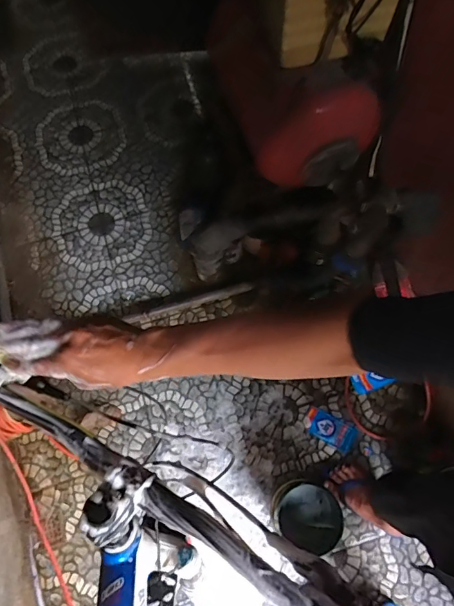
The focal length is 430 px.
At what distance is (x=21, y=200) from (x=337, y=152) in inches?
45.10

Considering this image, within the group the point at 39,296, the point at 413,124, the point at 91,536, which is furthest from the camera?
the point at 39,296

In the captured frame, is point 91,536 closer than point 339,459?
Yes

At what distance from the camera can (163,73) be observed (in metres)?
1.758

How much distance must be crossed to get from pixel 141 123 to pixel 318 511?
148.4 centimetres

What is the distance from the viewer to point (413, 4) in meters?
0.807

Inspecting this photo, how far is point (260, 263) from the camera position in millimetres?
1481

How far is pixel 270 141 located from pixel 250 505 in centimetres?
98.6

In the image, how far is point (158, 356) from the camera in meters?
0.472

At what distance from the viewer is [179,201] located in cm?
150.8

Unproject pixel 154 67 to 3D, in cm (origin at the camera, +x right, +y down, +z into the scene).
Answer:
(-29.5, -96.0, 176.8)

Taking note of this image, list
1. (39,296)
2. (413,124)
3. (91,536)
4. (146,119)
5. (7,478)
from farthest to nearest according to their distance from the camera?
1. (146,119)
2. (39,296)
3. (7,478)
4. (413,124)
5. (91,536)

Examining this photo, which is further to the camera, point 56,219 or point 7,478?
point 56,219

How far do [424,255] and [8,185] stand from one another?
140.7cm

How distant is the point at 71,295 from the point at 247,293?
1.928ft

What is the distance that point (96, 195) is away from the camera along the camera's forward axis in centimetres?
157.3

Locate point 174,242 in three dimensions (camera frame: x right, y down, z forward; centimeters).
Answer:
(-18.0, -20.7, 149.3)

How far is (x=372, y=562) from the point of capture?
1169 mm

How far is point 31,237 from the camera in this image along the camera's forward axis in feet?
4.939

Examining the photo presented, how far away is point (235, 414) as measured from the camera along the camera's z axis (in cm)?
131.4

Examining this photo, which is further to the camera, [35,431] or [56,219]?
[56,219]

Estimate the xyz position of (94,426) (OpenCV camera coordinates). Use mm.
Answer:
(-398, 369, 1302)

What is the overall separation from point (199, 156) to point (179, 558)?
47.44 inches
